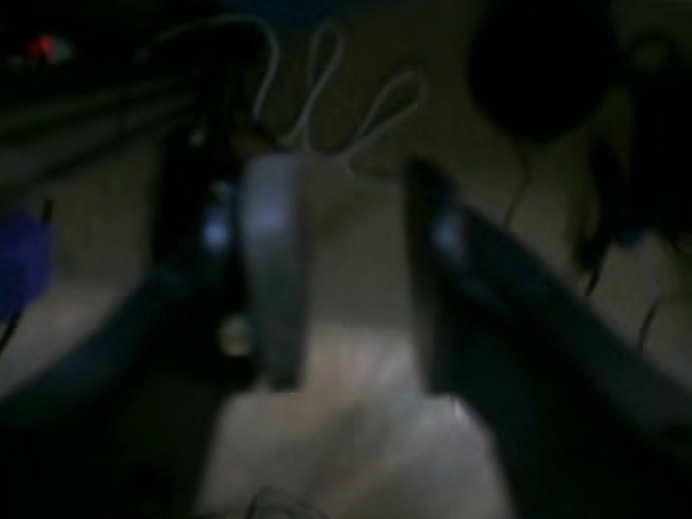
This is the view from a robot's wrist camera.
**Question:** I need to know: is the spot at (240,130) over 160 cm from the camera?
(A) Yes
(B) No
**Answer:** (B) No

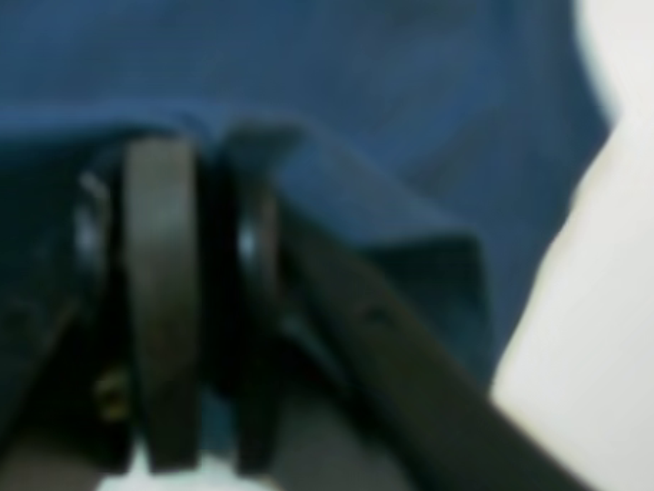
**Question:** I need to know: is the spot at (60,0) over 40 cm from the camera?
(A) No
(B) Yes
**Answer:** (A) No

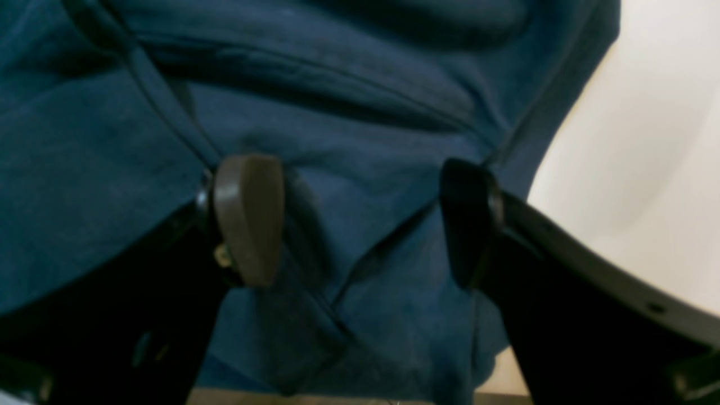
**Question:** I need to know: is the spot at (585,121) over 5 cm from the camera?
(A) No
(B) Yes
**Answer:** (B) Yes

